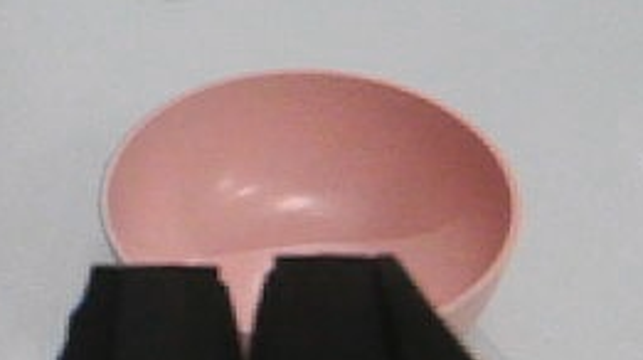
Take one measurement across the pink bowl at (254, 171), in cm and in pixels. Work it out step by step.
Physical span ≈ 13.1 cm
Edges: (102, 202), (516, 202)
Span in pixels = 516 − 102 = 414 px
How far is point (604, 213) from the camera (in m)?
0.465
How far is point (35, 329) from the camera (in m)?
0.417
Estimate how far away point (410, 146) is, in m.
0.436
